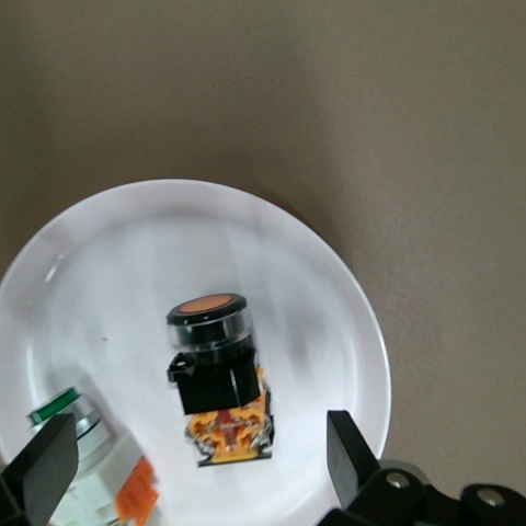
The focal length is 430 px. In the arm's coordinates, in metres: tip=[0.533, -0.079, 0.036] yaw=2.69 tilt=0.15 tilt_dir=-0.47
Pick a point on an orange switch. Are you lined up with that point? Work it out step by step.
Orange switch: pixel (213, 373)
Going straight down, the gripper lands at: (206, 407)
Gap right in the picture: about 0.002 m
Gap up in the picture: about 0.016 m
Picture right, in the arm's axes = (cos(yaw), sin(yaw)) = (cos(2.69), sin(2.69)) = (-0.900, 0.436)
Picture up, in the arm's axes = (-sin(yaw), cos(yaw)) = (-0.436, -0.900)
Move = gap right * picture right + gap up * picture up = 0.002 * (-0.900, 0.436) + 0.016 * (-0.436, -0.900) = (-0.009, -0.014) m
New position = tip + move = (0.533, -0.079) + (-0.009, -0.014) = (0.524, -0.093) m
Length of the move = sqrt((-0.009)^2 + (-0.014)^2) = 0.017 m
Lined up (within 0.02 m)? 0.017 < 0.02, so yes
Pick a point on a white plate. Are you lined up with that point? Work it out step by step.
White plate: pixel (315, 275)
Going straight down, the gripper lands at: (206, 407)
Gap right in the picture: about 0.044 m
Gap up in the picture: about 0.052 m
Picture right, in the arm's axes = (cos(yaw), sin(yaw)) = (cos(2.69), sin(2.69)) = (-0.900, 0.436)
Picture up, in the arm's axes = (-sin(yaw), cos(yaw)) = (-0.436, -0.900)
Move = gap right * picture right + gap up * picture up = 0.044 * (-0.900, 0.436) + 0.052 * (-0.436, -0.900) = (-0.062, -0.028) m
New position = tip + move = (0.533, -0.079) + (-0.062, -0.028) = (0.471, -0.107) m
Length of the move = sqrt((-0.062)^2 + (-0.028)^2) = 0.068 m
Lined up (within 0.02 m)? 0.068 >= 0.02, so no
